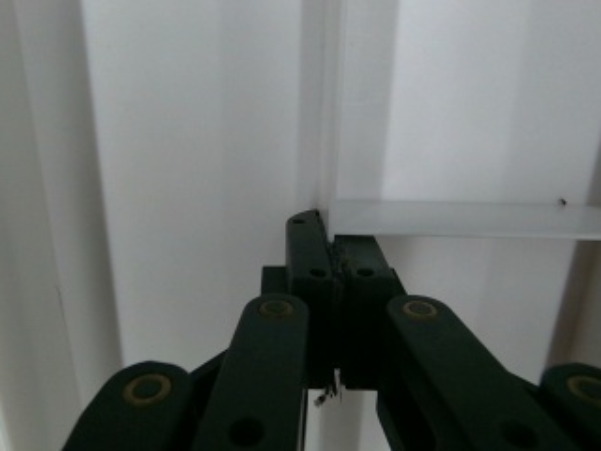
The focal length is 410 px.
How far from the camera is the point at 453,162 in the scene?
134 millimetres

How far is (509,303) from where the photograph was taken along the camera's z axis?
15.0 cm

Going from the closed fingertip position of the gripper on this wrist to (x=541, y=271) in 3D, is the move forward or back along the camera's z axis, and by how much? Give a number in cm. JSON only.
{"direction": "forward", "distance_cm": 2.9}

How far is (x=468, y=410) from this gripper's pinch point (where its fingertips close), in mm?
67

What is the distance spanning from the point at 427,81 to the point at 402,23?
0.03m

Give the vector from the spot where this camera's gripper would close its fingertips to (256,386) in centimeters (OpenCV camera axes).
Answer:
(-1.2, 1.5, -5.8)

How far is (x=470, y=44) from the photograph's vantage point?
12.2 cm

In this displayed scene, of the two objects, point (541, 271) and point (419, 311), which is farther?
point (541, 271)

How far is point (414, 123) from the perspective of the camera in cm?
13.1

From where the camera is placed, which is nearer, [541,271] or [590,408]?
[590,408]

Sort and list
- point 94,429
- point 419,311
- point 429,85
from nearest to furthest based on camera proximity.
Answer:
point 94,429 → point 419,311 → point 429,85

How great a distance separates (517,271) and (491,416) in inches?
4.24

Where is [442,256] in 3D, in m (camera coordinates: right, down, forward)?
(0.050, 0.011, 0.144)

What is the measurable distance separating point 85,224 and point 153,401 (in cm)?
13.3

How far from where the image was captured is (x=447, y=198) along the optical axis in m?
0.14

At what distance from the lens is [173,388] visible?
5.7 centimetres

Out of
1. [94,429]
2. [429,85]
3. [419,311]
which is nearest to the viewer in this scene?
[94,429]

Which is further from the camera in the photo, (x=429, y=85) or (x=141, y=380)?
(x=429, y=85)

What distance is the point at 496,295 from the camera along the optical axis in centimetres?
15.0

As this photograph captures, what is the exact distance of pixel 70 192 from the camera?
0.528ft

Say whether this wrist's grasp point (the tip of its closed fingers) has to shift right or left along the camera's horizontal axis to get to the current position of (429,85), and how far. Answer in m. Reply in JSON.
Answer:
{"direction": "right", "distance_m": 0.034}

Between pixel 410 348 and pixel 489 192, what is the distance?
9.3 centimetres

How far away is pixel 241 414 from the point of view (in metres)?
0.05

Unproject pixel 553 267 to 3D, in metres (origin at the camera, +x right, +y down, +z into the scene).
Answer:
(0.087, 0.015, 0.142)

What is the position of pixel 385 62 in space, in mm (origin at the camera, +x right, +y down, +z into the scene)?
(26, -50, 126)

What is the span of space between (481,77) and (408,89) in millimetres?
23
